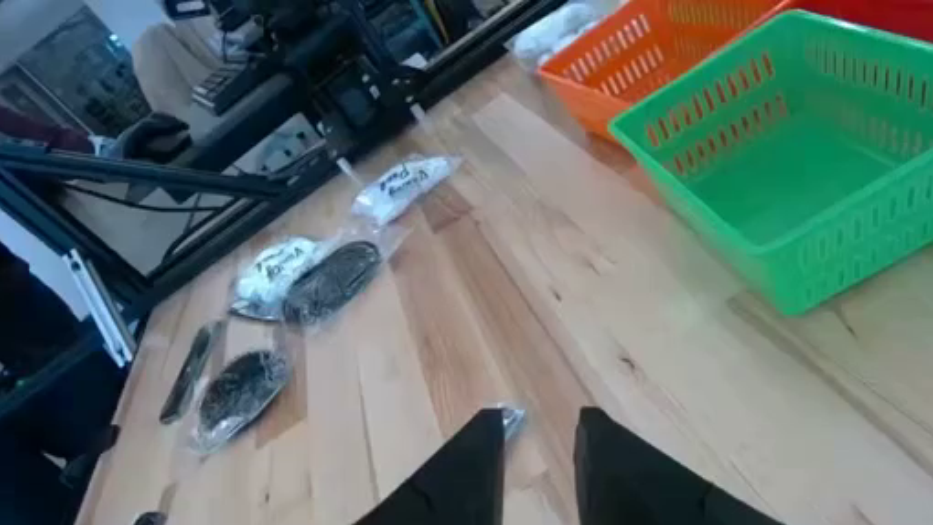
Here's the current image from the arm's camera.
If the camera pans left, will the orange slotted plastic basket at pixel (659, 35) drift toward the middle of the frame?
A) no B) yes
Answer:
A) no
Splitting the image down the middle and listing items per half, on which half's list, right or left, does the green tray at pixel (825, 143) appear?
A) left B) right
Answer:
B) right
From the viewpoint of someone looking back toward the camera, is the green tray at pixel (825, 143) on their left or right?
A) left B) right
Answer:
A) left
